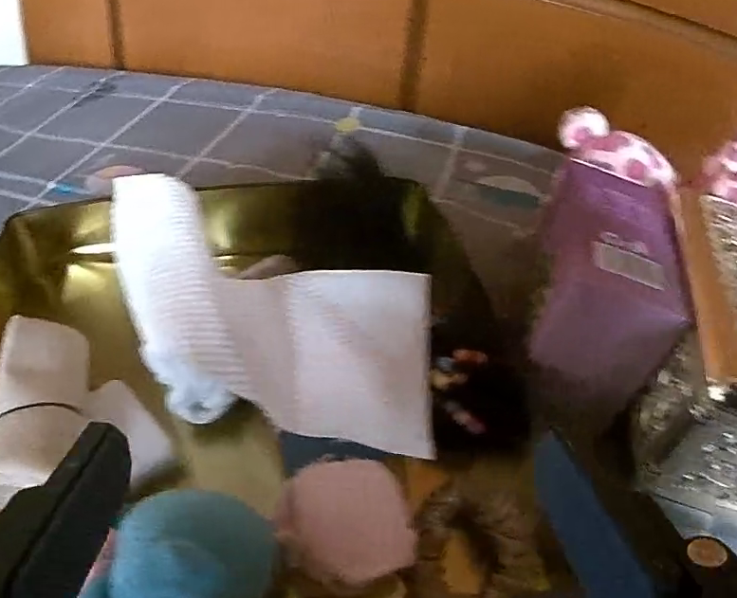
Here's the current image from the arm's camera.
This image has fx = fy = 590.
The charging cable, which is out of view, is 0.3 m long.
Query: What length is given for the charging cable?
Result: The charging cable is 0.3 m long.
Query: How far from the spot at [347, 517] is pixel [46, 192]? No need to be exact. Tell me briefly.
Result: approx 388 millimeters
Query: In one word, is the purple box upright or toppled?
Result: Upright
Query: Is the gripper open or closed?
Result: Open, with jaws apart
Query: Now find how far pixel [111, 208] is from the spot at [281, 337]. No need to be exact. Tell me briefly.
Result: roughly 176 millimeters
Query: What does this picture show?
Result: A gripper with dark jaws is over a shiny gold-coloured tray holding white ribbed material and rounded blue and pink objects, with a purple box beside it on a grey patterned surface.
